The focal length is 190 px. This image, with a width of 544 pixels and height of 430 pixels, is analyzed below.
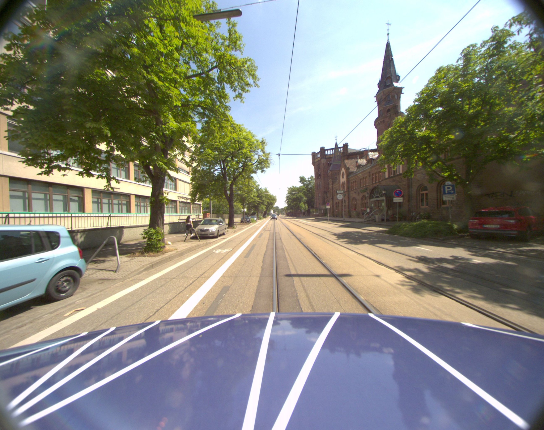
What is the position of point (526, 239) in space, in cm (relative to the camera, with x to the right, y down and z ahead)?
(1132, 97, 852)

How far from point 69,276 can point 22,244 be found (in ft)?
3.49

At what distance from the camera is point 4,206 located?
41.9 ft

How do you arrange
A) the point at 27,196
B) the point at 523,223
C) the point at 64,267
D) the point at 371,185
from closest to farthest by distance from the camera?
the point at 64,267, the point at 523,223, the point at 27,196, the point at 371,185

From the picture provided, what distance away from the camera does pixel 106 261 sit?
24.1ft

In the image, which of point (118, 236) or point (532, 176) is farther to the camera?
point (532, 176)

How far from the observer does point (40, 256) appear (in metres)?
3.64

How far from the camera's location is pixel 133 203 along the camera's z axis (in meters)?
24.5

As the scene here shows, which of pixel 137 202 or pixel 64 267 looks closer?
pixel 64 267

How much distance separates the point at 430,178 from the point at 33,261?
20918 mm

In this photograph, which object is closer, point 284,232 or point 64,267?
point 64,267

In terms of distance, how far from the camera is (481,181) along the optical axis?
14.5 meters

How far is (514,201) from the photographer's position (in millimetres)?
13719

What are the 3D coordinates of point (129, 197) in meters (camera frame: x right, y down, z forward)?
(-18.02, -2.47, 24.04)

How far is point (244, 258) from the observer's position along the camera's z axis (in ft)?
24.6

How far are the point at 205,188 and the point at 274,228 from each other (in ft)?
29.8

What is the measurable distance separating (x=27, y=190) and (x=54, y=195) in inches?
63.5

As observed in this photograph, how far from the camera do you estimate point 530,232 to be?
345 inches

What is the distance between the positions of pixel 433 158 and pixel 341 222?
676 inches

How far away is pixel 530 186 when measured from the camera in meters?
13.3

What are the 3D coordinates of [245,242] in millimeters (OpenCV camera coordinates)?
(-1766, 1583, 11993)

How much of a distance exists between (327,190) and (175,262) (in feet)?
203

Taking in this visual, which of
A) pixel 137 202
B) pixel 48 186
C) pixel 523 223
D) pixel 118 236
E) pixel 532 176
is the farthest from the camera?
pixel 137 202
